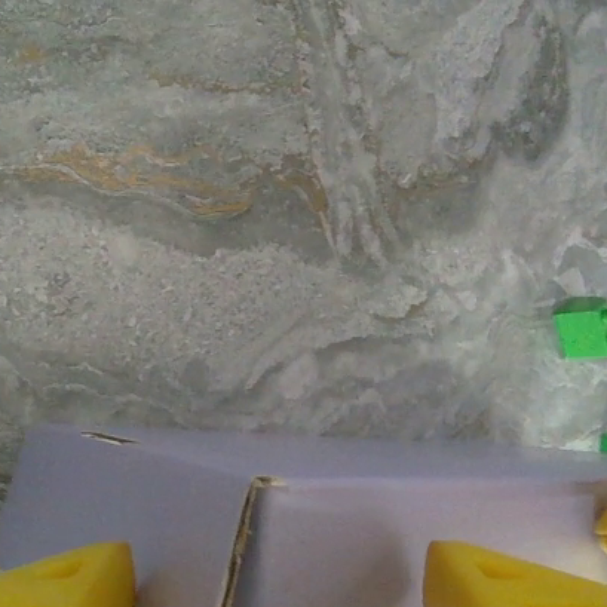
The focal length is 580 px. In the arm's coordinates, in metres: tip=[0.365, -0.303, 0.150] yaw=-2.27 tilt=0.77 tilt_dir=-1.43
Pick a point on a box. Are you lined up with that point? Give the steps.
Box: pixel (281, 545)
Spot straight below the gripper: (278, 576)
Error right in the picture ≈ -0.004 m
Error up in the picture ≈ 0.007 m
Picture right, in the arm's axes = (cos(yaw), sin(yaw)) = (cos(-2.27), sin(-2.27)) = (-0.644, -0.765)
Picture up, in the arm's axes = (-sin(yaw), cos(yaw)) = (0.765, -0.644)
Move = error right · picture right + error up · picture up = -0.004 · (-0.644, -0.765) + 0.007 · (0.765, -0.644) = (0.008, -0.001) m
New position = tip + move = (0.365, -0.303) + (0.008, -0.001) = (0.373, -0.304) m
Length of the move = √(0.008² + (-0.001)²) = 0.008 m
Lined up (within 0.02 m)? 0.008 < 0.02, so yes
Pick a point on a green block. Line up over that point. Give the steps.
Green block: pixel (583, 319)
Spot straight below the gripper: (278, 576)
Error right in the picture ≈ 0.302 m
Error up in the picture ≈ 0.084 m
Picture right, in the arm's axes = (cos(yaw), sin(yaw)) = (cos(-2.27), sin(-2.27)) = (-0.644, -0.765)
Picture up, in the arm's axes = (-sin(yaw), cos(yaw)) = (0.765, -0.644)
Move = error right · picture right + error up · picture up = 0.302 · (-0.644, -0.765) + 0.084 · (0.765, -0.644) = (-0.130, -0.285) m
New position = tip + move = (0.365, -0.303) + (-0.130, -0.285) = (0.235, -0.588) m
Length of the move = √((-0.130)² + (-0.285)²) = 0.313 m
Lined up already (within 0.02 m)? 0.313 ≥ 0.02, so no
